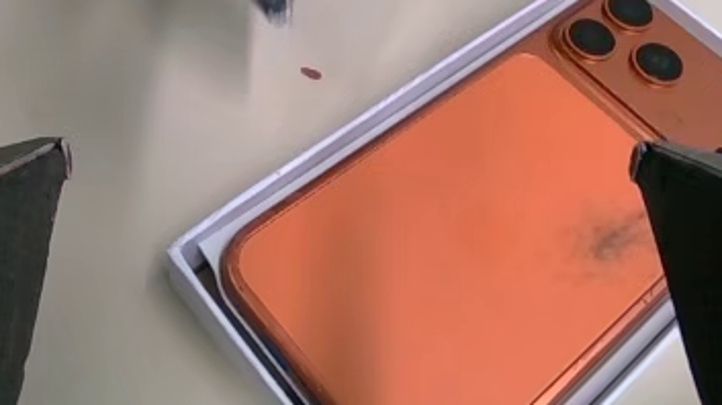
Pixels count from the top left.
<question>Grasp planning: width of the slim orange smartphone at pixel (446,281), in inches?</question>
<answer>~3.1 in</answer>
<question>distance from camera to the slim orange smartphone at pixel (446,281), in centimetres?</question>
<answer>~20.5 cm</answer>
